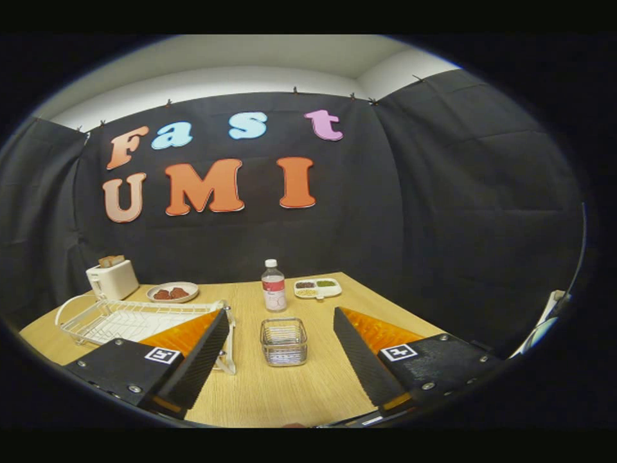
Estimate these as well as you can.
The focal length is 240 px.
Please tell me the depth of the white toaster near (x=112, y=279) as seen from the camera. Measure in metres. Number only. 0.48
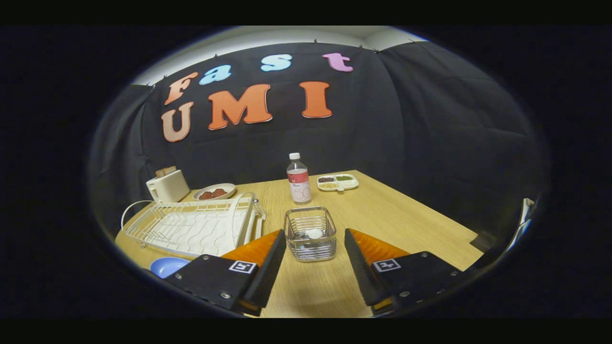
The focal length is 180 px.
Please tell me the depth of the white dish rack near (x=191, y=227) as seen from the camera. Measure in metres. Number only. 0.37
